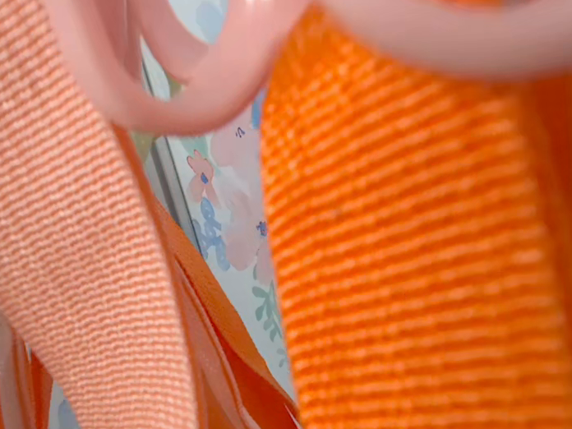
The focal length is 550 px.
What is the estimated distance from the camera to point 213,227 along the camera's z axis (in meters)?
0.563

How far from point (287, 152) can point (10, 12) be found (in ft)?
0.144

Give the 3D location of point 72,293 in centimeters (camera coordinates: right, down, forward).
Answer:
(-3.7, 1.3, 9.0)

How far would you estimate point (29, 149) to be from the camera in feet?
0.268

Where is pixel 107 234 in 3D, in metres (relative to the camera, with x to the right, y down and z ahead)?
(-0.029, 0.003, 0.086)

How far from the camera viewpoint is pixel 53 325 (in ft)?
0.300

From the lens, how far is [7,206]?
8.4 centimetres

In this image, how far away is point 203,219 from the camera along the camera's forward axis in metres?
0.572

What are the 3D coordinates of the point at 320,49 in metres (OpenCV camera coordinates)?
(0.003, -0.017, 0.065)

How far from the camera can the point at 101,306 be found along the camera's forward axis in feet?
0.296

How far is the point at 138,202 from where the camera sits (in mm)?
85

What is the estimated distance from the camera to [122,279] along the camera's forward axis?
8.9cm

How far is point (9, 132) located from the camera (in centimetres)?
8.1
